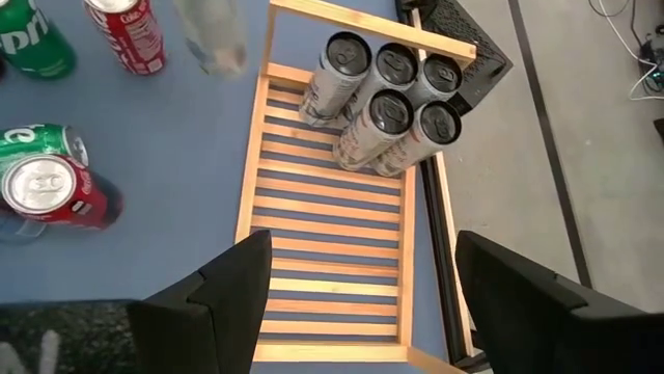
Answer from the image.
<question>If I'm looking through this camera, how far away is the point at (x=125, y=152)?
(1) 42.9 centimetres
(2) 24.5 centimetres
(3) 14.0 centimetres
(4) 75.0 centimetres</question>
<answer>(1) 42.9 centimetres</answer>
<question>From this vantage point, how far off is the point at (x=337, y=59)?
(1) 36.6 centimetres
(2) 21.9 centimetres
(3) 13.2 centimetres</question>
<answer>(1) 36.6 centimetres</answer>
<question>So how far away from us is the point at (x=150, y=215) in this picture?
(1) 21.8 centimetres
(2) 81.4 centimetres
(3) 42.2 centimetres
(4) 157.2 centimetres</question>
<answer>(3) 42.2 centimetres</answer>
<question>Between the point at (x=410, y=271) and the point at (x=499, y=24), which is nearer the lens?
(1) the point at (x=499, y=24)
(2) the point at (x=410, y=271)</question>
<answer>(2) the point at (x=410, y=271)</answer>
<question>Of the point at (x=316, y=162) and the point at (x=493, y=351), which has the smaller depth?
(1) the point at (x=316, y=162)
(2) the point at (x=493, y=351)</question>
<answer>(2) the point at (x=493, y=351)</answer>
